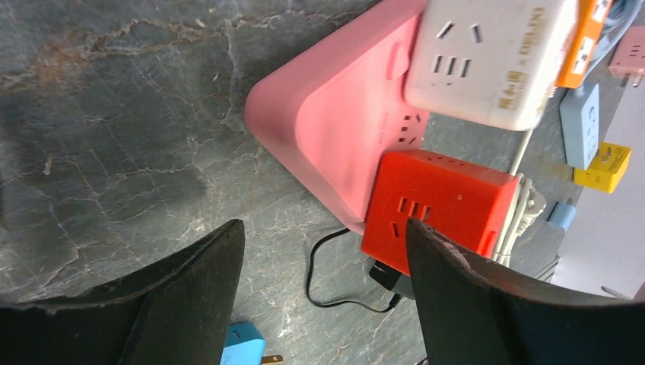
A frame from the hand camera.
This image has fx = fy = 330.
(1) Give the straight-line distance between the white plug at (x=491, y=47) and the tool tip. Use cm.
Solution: 10.3 centimeters, roughly.
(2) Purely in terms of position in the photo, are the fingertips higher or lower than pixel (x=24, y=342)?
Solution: The fingertips are higher in the photo.
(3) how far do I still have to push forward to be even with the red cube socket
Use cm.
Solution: 1.7 centimeters along the approach axis.
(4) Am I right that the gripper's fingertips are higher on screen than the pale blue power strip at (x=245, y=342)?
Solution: Yes.
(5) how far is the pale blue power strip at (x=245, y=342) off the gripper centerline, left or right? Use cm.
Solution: Best guess: 4.6 centimeters left.
